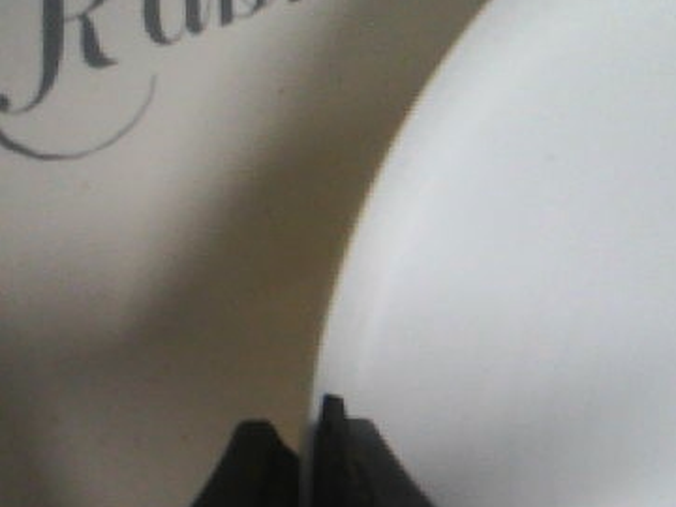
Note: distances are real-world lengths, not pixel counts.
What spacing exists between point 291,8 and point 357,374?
62 millimetres

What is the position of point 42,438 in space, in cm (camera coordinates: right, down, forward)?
(-4.4, 2.8, 13.6)

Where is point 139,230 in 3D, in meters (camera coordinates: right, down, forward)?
(-0.031, -0.004, 0.143)

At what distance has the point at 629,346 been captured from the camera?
0.172 metres

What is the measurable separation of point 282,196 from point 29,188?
4.0 centimetres

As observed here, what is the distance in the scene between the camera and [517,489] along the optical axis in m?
0.163

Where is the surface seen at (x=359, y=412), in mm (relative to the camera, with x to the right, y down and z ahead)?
(3, 26, 149)

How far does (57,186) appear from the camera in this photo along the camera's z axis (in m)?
0.139

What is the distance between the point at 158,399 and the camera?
14.3 cm

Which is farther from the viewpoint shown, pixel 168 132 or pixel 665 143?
pixel 665 143

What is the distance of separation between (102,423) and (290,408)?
0.031 m

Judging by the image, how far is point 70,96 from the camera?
141mm

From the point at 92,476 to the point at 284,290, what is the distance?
0.138 ft

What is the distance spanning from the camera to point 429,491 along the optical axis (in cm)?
15.5

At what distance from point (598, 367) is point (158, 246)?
0.082 metres

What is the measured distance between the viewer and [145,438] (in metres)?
0.142

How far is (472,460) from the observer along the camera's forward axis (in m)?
0.159

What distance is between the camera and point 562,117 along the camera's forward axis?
0.531ft

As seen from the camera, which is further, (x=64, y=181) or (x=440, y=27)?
(x=440, y=27)

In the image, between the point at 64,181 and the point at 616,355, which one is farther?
the point at 616,355
